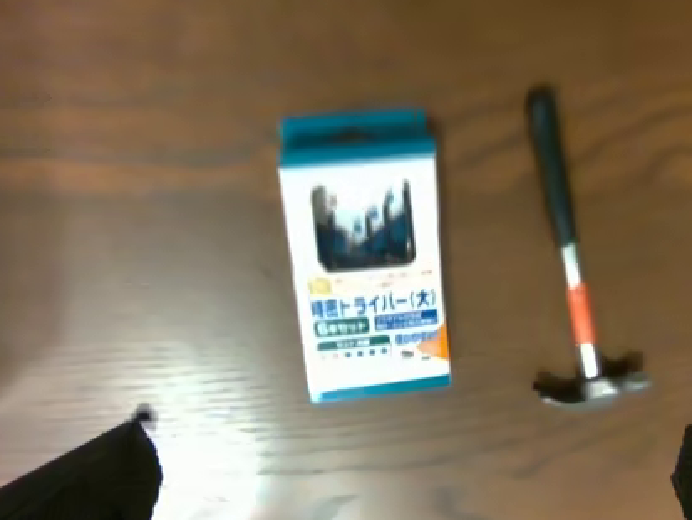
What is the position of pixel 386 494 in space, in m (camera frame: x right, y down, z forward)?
(0.025, 0.142, 0.327)

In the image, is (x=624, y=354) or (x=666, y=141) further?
(x=624, y=354)

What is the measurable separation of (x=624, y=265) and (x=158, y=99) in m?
0.27

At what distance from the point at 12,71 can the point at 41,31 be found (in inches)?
0.95

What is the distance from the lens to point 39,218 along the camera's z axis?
0.30 metres

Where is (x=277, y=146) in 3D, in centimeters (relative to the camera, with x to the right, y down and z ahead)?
(-3.4, -5.8, 28.9)

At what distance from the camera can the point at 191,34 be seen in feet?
0.92

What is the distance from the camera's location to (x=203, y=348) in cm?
31.0

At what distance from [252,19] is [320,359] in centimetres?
17.5

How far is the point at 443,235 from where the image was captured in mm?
298

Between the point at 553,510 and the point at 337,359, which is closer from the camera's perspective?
the point at 337,359

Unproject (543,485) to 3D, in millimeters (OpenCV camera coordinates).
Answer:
(124, 142, 326)

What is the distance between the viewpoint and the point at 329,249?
27.6cm

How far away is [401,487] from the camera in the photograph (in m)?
0.33

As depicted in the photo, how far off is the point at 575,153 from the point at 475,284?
9.2 centimetres

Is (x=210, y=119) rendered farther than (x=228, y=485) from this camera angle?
No

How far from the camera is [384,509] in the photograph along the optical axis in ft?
1.08

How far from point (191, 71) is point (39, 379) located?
18.4 cm

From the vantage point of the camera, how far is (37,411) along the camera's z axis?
0.32 m

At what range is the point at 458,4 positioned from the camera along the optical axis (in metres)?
0.28
